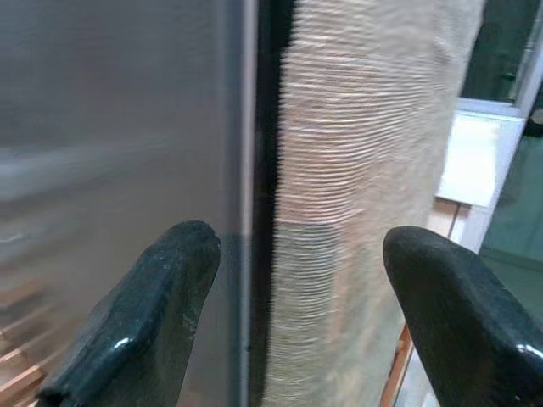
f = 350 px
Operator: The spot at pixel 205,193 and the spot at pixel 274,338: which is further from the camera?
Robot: spot at pixel 274,338
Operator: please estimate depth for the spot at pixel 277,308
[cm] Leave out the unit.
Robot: 15.7
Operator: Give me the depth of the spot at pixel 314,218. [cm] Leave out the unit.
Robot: 13.5
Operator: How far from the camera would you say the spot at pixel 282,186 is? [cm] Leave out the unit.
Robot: 13.0
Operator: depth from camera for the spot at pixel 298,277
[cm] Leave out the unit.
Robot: 15.0
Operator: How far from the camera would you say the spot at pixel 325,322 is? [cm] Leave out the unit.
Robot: 16.7
